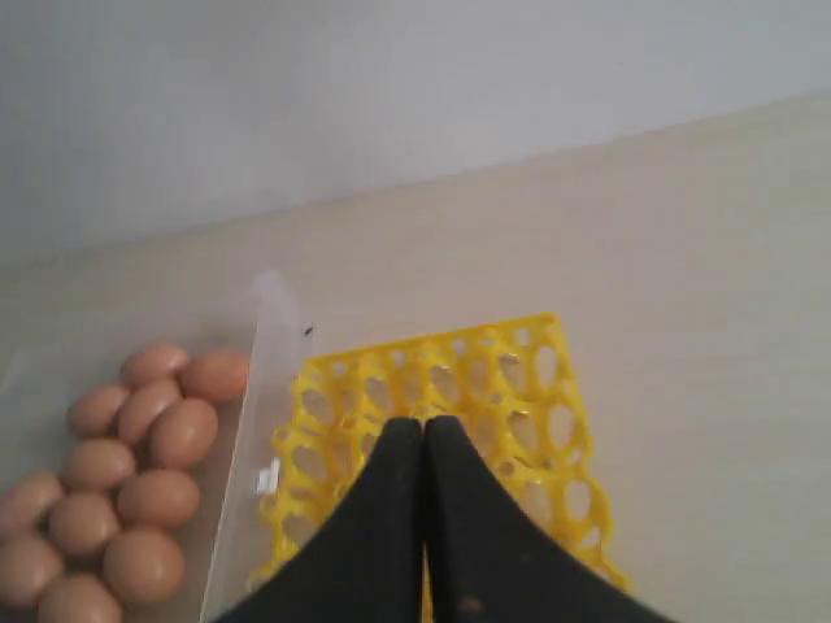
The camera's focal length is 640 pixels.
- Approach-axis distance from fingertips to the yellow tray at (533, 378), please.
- That'd be 270 mm.
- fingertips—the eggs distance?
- The fingertips are 355 mm from the eggs.
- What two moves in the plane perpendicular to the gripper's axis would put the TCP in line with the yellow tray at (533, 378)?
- The gripper should go 80 mm to the right and 130 mm down.
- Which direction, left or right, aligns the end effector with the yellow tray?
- Right!
